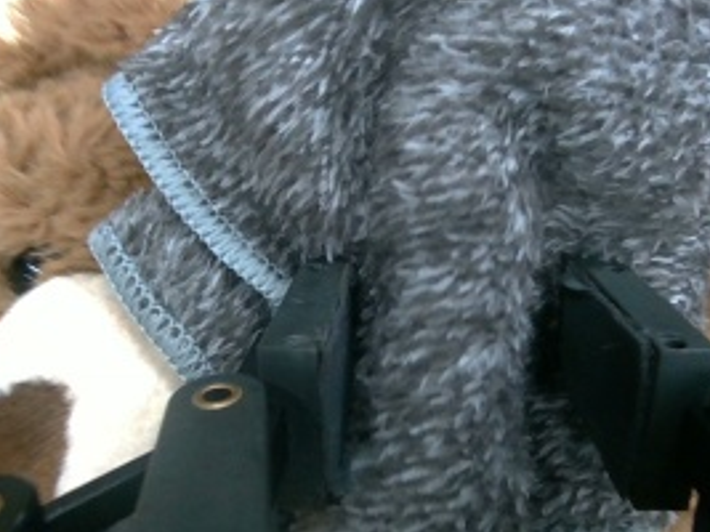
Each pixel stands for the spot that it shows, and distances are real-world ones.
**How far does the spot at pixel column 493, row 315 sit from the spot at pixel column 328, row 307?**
About 25 millimeters

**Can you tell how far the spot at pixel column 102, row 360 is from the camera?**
About 109 millimeters

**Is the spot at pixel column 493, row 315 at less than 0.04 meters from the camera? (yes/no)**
No

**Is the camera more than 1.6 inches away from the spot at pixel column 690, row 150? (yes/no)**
Yes

